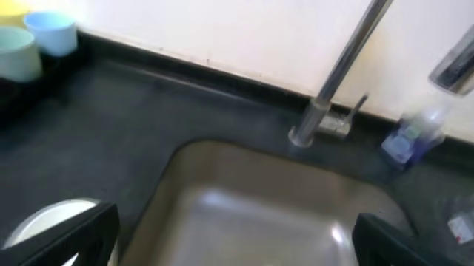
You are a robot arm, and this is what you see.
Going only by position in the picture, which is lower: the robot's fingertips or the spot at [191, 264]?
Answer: the spot at [191, 264]
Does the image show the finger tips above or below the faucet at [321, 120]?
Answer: below
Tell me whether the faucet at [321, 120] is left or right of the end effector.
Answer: right
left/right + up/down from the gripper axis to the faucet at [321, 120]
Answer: right 139 millimeters; down 97 millimeters
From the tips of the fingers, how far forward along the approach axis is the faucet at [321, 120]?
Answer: 307 millimeters
